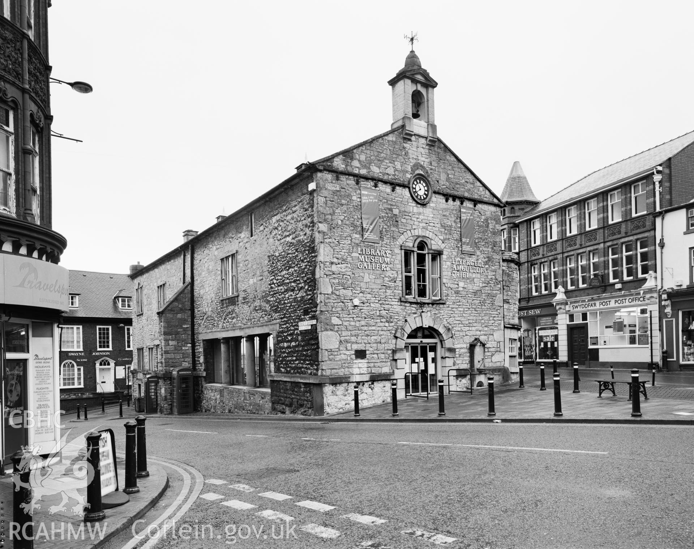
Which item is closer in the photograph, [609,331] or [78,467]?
[78,467]

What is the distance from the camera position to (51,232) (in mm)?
10594

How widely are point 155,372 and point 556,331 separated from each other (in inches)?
1027

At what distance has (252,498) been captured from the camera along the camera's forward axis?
7.46 m

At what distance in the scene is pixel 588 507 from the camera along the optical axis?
19.9 ft

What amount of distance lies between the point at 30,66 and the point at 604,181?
34471mm

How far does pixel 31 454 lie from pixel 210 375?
22958mm

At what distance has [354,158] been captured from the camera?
65.4ft

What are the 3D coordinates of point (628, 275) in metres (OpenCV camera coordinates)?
(16.36, 0.07, 33.81)

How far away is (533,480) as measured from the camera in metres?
7.36

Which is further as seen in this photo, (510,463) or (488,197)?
(488,197)

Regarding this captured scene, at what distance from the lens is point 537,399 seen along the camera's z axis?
1750cm

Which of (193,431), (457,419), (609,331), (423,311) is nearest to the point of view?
(457,419)

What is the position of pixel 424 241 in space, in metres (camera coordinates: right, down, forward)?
(2.90, -1.22, 21.66)

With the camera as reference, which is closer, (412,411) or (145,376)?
(412,411)

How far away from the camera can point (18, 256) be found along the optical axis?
31.6 ft

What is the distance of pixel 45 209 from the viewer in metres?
11.8

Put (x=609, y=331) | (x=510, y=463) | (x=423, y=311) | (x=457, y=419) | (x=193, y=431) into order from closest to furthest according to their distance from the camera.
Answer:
(x=510, y=463) → (x=457, y=419) → (x=193, y=431) → (x=423, y=311) → (x=609, y=331)

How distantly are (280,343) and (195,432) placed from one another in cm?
500

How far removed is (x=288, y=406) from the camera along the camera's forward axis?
2028cm

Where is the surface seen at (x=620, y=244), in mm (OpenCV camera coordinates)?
(16080, -1777, 34281)

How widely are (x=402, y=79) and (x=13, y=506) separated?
1917 cm

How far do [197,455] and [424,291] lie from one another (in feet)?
38.9
